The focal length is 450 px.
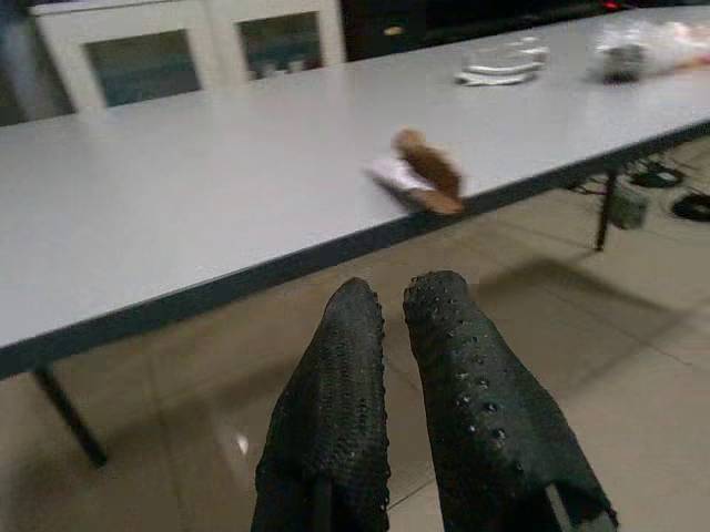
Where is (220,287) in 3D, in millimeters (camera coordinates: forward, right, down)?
(246, -76, 12)

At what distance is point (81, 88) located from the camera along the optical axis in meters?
1.067

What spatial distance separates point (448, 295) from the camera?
8.2 centimetres

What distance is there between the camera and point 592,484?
5.7cm

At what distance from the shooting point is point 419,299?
85 millimetres

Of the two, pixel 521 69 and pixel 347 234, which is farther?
pixel 521 69

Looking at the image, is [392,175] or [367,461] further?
[392,175]

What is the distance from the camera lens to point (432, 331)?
0.076 metres

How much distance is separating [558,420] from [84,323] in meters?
0.228

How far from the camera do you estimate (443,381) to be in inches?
2.66

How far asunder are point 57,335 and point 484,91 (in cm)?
50.9

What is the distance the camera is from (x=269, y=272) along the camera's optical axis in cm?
25.5

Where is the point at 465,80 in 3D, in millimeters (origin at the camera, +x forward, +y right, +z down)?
(603, 143, -251)

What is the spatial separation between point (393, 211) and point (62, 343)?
0.639 feet

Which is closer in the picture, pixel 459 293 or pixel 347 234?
pixel 459 293

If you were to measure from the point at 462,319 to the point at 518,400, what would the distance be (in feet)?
0.056

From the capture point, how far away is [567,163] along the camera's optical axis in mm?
324

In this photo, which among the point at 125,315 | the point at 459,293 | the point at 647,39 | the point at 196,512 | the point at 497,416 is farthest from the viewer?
the point at 196,512

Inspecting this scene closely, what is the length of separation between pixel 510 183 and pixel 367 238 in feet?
0.363

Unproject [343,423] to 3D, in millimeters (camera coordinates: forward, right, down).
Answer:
(61, -2, 22)

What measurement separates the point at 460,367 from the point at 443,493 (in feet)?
0.061

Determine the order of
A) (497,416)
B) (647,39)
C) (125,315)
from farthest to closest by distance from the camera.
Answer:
1. (647,39)
2. (125,315)
3. (497,416)

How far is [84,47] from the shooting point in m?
1.041
